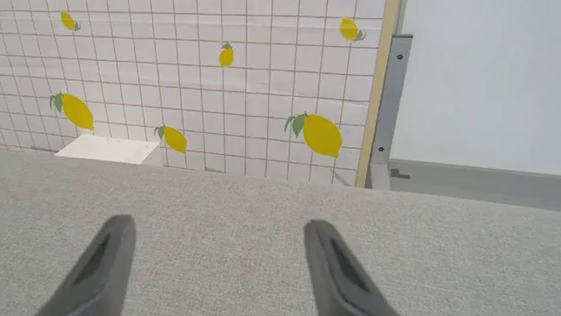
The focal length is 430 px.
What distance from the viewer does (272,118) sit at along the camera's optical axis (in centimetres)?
93.0

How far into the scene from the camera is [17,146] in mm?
1080

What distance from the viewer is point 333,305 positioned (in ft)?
0.282

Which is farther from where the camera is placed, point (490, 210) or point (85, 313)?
point (490, 210)

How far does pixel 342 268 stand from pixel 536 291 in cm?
29.5

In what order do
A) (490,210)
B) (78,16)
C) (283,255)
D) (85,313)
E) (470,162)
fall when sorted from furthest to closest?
(470,162), (78,16), (490,210), (283,255), (85,313)

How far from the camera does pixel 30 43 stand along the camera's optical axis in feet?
3.073

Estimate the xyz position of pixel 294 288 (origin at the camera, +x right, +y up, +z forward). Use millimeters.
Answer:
(10, -92, 302)

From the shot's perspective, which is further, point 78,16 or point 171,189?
point 78,16

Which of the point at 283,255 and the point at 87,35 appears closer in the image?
the point at 283,255

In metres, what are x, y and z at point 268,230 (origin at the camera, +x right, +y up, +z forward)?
(-0.010, -0.061, 0.364)

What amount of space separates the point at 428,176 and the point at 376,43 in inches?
17.23

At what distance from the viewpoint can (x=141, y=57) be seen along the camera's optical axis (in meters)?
0.911

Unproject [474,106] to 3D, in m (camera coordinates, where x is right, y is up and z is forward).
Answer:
(0.422, 0.111, 1.043)

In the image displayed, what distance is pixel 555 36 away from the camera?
956 mm

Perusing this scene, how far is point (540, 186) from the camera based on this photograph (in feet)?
3.615

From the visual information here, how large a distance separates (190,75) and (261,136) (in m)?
0.200

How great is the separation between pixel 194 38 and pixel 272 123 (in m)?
0.238

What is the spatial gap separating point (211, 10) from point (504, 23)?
0.586 meters

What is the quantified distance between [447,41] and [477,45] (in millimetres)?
58

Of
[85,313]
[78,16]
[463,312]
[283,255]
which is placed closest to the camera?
[85,313]

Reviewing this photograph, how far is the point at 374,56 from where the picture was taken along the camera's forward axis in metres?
0.842

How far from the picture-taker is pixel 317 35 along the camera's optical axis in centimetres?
84.1
